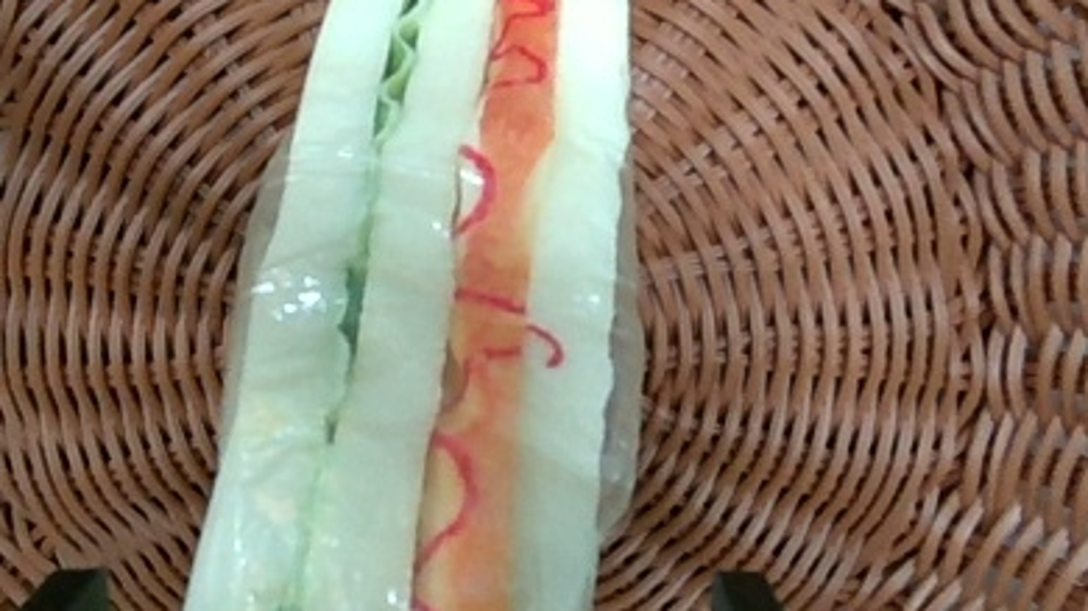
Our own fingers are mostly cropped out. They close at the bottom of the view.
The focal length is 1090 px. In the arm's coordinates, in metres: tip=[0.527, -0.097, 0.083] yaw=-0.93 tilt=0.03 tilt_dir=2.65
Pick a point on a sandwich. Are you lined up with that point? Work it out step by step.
Sandwich: at (431, 403)
Where the gripper would land: (418, 595)
Error right in the picture ≈ 0.004 m
Error up in the picture ≈ 0.038 m
Picture right, in the arm's axes = (cos(yaw), sin(yaw)) = (cos(-0.93), sin(-0.93)) = (0.598, -0.802)
Picture up, in the arm's axes = (-sin(yaw), cos(yaw)) = (0.802, 0.598)
Move = error right × picture right + error up × picture up = 0.004 × (0.598, -0.802) + 0.038 × (0.802, 0.598) = (0.033, 0.020) m
New position = tip + move = (0.527, -0.097) + (0.033, 0.020) = (0.560, -0.077) m
Distance to move = √(0.033² + 0.020²) = 0.039 m
Lined up (within 0.02 m)? 0.039 ≥ 0.02, so no
